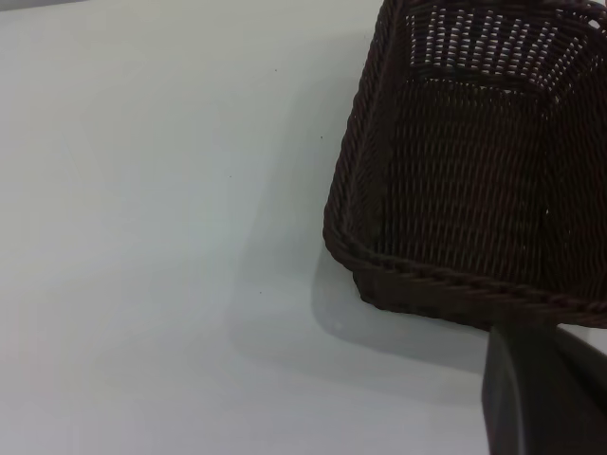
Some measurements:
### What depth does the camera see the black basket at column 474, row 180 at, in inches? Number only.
19.5

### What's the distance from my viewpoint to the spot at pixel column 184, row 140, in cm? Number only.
51.0

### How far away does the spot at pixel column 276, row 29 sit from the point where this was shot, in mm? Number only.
595

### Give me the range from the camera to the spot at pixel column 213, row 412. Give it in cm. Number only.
38.0

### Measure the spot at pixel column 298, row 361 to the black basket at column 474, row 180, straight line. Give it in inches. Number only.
8.8

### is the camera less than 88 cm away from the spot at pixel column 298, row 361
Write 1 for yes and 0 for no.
1

